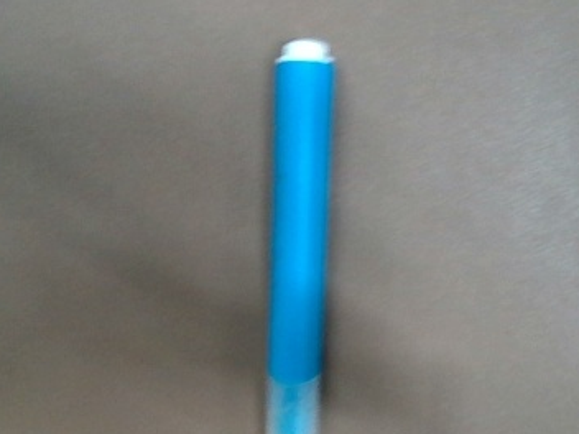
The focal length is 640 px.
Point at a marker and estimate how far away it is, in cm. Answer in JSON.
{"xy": [300, 260], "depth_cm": 18.1}
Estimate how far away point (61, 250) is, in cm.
20.0
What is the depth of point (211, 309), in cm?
19.8
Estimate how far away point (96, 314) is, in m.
0.202
